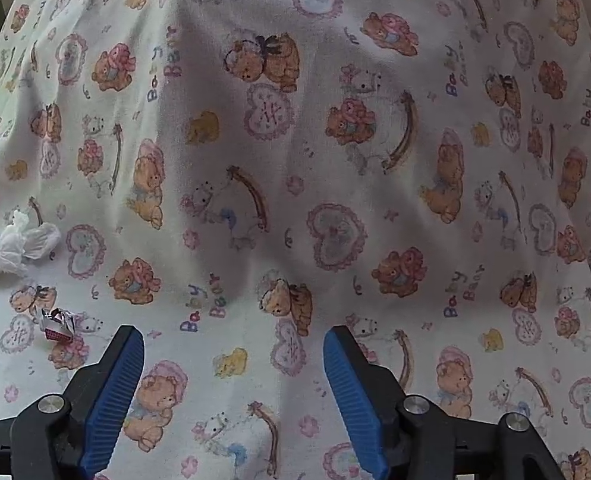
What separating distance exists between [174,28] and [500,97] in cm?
20.2

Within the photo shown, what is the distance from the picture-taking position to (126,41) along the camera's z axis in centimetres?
17.6

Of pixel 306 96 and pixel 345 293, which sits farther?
pixel 345 293

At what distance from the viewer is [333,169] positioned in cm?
18.5

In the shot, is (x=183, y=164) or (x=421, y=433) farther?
(x=183, y=164)

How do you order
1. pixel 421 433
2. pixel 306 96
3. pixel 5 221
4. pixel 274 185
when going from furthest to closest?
1. pixel 5 221
2. pixel 274 185
3. pixel 306 96
4. pixel 421 433

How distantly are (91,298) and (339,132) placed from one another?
0.568 feet

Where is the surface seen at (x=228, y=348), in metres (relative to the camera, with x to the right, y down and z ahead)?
(-0.034, 0.057, 0.182)

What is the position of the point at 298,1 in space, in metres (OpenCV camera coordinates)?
(0.006, -0.117, 0.154)

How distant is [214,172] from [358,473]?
16.6cm

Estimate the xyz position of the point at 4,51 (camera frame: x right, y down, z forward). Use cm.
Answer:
(-28.8, -19.8, 24.7)

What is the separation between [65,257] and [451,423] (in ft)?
0.775

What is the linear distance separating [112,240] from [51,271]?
52 mm

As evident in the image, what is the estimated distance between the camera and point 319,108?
0.561 ft

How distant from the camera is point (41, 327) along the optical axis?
0.533 feet

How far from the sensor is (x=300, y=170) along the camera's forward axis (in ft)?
0.615

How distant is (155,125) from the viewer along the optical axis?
0.171 m

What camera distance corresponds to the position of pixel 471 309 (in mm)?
213

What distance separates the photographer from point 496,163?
7.77 inches

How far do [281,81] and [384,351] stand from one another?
0.151m

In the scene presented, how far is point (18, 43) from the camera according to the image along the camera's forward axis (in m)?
0.236

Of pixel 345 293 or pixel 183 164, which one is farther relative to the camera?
pixel 345 293

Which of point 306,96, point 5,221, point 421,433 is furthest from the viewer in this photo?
point 5,221
